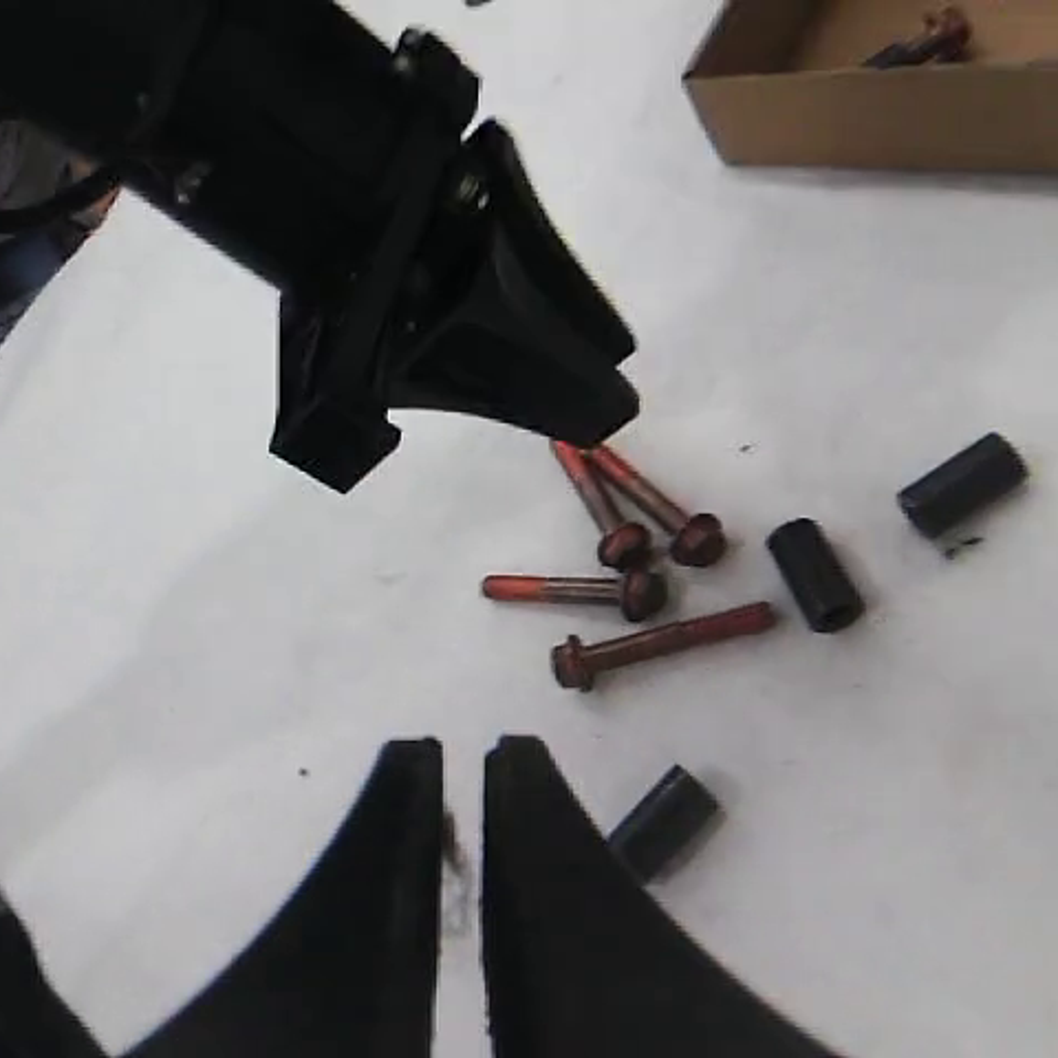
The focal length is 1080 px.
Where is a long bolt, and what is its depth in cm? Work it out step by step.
Pixel: (578, 662)
Edges: (553, 669), (770, 629)
Size in pixels = √((770 - 553)² + (669 - 629)²) = 221 px
Physical size ≈ 7.3 cm
Distance = focal length · physical size / size in pixels = 1080 · 7.3 / 221 = 35.7 cm
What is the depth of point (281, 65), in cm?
22.7
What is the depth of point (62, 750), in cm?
49.9
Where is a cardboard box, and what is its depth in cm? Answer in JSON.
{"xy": [1048, 93], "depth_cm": 35.3}
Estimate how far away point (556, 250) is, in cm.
25.8
